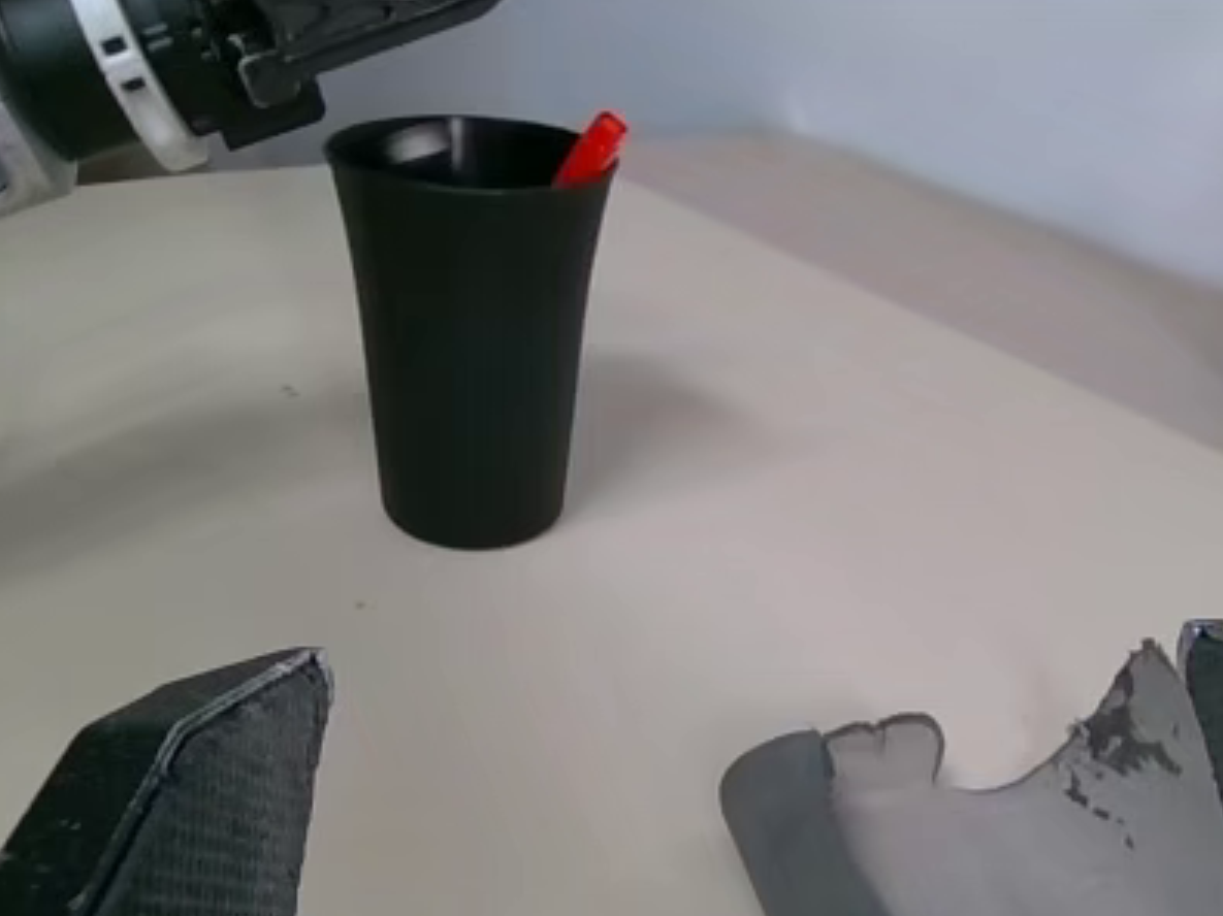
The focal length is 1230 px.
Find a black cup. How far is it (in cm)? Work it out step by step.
Location: (475, 397)
Opposite edges: (470, 119), (470, 549)
Size in the image = 549 - 119 = 430 px
True size: about 12.7 cm
Distance = focal length * true size / size in the image = 1230 * 12.7 / 430 = 36.3 cm
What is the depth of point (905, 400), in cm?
49.1
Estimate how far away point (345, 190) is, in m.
0.306
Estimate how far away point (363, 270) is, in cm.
32.0
